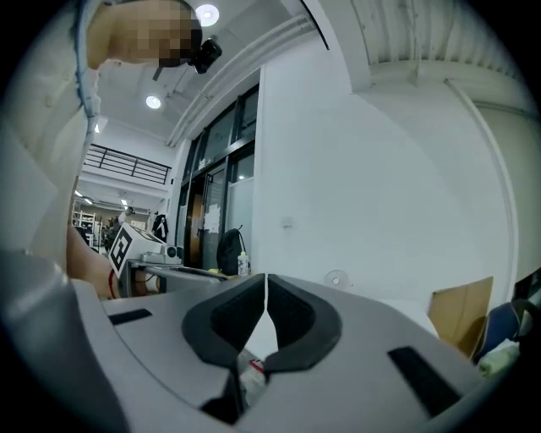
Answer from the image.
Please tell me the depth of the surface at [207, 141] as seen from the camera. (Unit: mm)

around 3291 millimeters

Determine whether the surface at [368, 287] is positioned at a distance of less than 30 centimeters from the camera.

no

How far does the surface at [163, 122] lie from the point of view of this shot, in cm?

around 322.3 centimeters

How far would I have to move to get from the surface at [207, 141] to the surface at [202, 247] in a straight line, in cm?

around 300.2 centimeters

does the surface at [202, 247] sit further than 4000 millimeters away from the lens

no

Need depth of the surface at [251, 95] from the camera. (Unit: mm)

around 2470 millimeters

